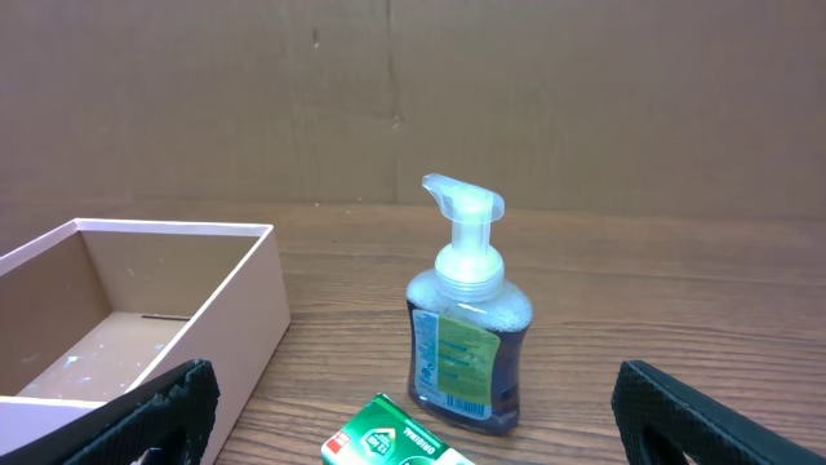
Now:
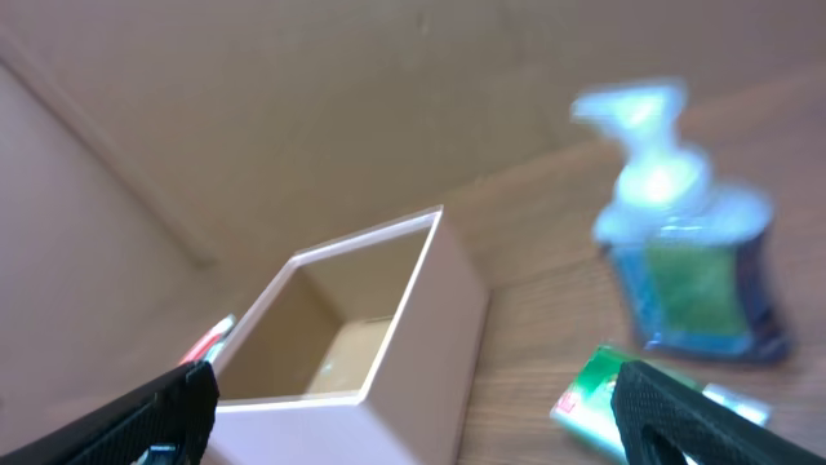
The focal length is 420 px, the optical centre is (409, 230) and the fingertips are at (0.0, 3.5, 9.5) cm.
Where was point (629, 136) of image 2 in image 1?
[459, 221]
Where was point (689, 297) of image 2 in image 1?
[460, 366]
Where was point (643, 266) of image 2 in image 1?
[435, 331]
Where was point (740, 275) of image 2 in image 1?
[497, 357]
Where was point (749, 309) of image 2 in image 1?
[496, 386]
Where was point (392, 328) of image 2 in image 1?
[182, 333]
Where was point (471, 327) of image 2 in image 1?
[265, 348]
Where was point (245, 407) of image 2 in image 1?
out of view
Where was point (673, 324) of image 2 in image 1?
[441, 386]
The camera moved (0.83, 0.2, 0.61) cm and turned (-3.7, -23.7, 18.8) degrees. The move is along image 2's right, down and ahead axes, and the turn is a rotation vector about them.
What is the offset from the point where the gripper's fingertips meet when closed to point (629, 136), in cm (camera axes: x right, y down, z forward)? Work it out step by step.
Match in image 1: (459, 221)
Lens distortion: small, but the point shifts too little to triangulate reliably
Estimated depth ~ 20.4 cm
Right of the camera = (x - centre x) * depth / focal length = (629 - 409) * 20.4 / 420 = 10.7 cm
Down from the camera = (y - centre y) * depth / focal length = (136 - 230) * 20.4 / 420 = -4.6 cm
Offset = (right, down, depth) - fingertips = (10.7, -4.6, 20.4) - (0.0, 3.5, 9.5) = (10.7, -8.1, 10.9) cm
Would closing now pinch that exact spot? no
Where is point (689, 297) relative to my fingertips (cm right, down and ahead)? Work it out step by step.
Match in image 1: (460, 366)
Lens distortion: small, but the point shifts too little to triangulate reliably
Estimated depth ~ 22.6 cm
Right of the camera ~ 15.3 cm
Down from the camera ~ 3.6 cm
Offset = (right, down, depth) - fingertips = (15.3, 3.6, 22.6) - (0.0, 3.5, 9.5) = (15.3, 0.1, 13.1) cm
Would closing now pinch that exact spot? no
